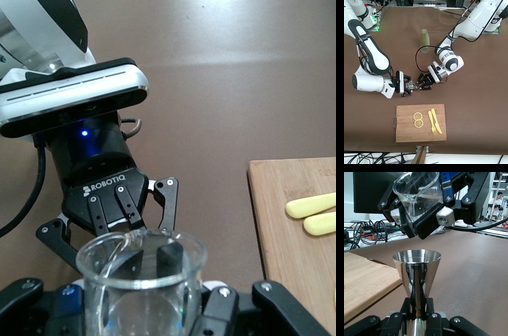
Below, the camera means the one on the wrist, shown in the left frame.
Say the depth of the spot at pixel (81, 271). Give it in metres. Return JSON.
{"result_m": 0.109}

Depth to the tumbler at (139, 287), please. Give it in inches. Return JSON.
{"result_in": 4.0}

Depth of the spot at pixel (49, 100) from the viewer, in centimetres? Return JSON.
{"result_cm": 16.9}

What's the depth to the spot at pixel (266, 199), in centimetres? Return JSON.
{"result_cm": 32.3}

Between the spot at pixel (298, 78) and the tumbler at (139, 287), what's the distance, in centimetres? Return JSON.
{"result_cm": 51.8}

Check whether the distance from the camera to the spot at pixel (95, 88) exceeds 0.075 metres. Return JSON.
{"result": true}

